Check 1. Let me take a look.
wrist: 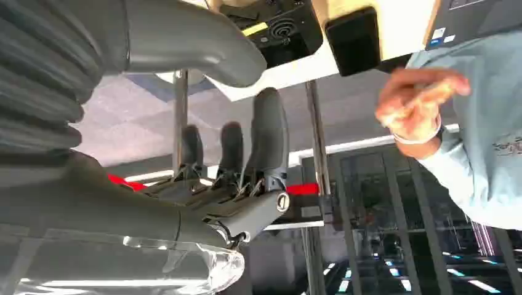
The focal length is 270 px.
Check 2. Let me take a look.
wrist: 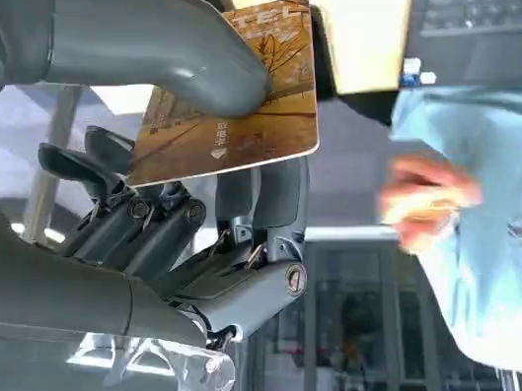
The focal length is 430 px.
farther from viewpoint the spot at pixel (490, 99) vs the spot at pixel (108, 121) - the spot at pixel (108, 121)
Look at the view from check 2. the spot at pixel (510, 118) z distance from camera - 58.4 cm
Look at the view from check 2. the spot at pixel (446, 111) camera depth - 62.9 cm
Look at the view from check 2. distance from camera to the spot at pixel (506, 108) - 58.6 cm
